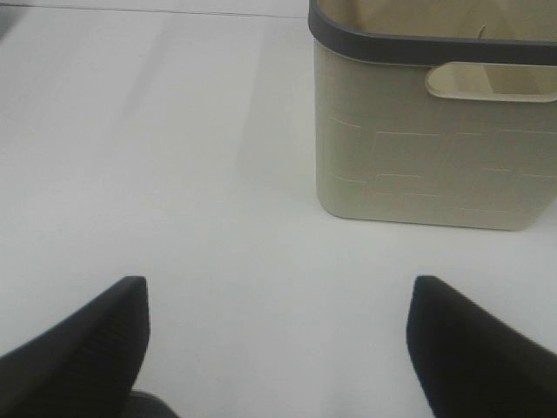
The beige basket seen at (435, 157) sideways from the fingers: how far?
5.0 in right
